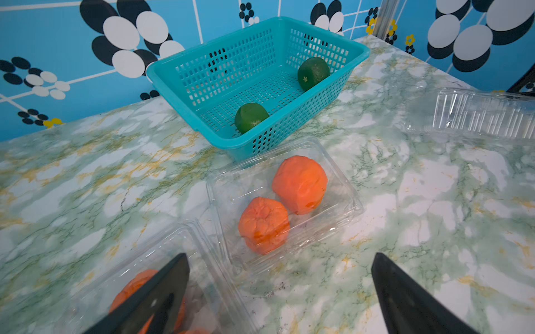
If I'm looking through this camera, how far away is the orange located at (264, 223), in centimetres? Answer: 22.9
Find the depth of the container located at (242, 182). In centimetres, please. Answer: 31.7
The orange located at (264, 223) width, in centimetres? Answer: 6.2
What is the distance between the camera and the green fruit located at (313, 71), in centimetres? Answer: 40.5
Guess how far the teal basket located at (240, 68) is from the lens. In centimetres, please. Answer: 45.5
